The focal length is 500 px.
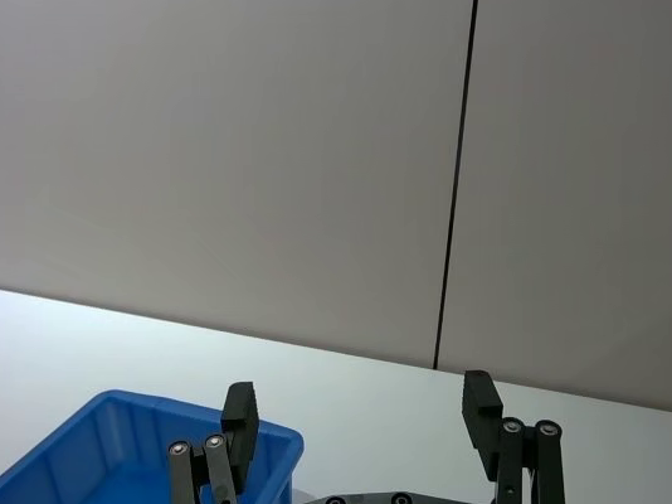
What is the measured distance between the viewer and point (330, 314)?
59.4cm

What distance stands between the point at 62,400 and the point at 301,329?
0.269 m

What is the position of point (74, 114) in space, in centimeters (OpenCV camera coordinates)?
(-31.1, -16.4, 59.7)

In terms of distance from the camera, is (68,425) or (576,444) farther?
(576,444)

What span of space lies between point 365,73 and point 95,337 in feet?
1.475

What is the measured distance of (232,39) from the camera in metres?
0.517

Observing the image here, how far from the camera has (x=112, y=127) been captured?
1.947 feet

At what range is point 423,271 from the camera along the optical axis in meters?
0.537

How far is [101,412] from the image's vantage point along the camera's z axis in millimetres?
391

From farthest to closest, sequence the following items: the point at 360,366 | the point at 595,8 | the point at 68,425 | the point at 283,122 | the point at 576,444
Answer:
the point at 360,366 > the point at 283,122 > the point at 576,444 > the point at 595,8 > the point at 68,425

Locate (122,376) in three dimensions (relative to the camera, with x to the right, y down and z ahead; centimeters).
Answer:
(-23.7, 13.8, 54.9)

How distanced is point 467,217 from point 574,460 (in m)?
0.247

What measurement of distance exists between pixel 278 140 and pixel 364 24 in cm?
14.6

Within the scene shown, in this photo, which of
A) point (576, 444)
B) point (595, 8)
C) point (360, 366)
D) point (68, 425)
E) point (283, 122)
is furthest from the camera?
point (360, 366)

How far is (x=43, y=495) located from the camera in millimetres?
344

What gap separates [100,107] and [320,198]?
0.284 metres

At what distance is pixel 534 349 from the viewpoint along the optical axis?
1.727 feet

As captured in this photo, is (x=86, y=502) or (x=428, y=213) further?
(x=428, y=213)

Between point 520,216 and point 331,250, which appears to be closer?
point 520,216

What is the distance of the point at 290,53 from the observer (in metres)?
0.502

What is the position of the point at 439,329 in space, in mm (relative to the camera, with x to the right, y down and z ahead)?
(118, 88, 557)

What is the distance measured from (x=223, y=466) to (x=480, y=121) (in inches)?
16.25

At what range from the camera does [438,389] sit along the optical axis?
531 millimetres
